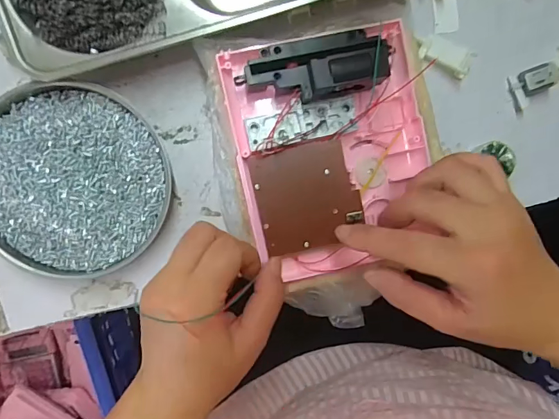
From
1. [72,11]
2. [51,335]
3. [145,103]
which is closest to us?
[72,11]

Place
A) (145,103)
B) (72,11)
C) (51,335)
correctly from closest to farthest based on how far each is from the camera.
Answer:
(72,11)
(145,103)
(51,335)

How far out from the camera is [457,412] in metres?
0.24

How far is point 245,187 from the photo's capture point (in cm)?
29.5

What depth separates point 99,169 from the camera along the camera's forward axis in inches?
12.20

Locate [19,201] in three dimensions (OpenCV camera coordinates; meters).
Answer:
(-0.181, -0.005, 0.300)

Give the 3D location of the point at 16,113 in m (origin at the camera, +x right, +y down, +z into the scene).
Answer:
(-0.184, -0.066, 0.305)

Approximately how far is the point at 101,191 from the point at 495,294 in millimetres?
265

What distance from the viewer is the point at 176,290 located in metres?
0.25

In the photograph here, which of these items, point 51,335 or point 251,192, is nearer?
point 251,192

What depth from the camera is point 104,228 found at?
0.31 m

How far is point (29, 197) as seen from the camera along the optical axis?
298 millimetres

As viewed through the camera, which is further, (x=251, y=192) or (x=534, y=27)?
(x=534, y=27)

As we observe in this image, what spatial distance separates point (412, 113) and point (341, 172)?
0.07 m

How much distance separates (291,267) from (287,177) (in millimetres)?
65

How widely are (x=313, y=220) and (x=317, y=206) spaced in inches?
0.41

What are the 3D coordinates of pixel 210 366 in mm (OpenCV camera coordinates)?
(-41, 95, 249)

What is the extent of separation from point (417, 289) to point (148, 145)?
0.684ft

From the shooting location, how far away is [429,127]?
0.971 ft

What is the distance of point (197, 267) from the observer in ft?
0.82

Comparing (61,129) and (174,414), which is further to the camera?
(61,129)

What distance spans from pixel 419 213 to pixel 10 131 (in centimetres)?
28.1

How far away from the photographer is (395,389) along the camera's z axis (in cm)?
27.2
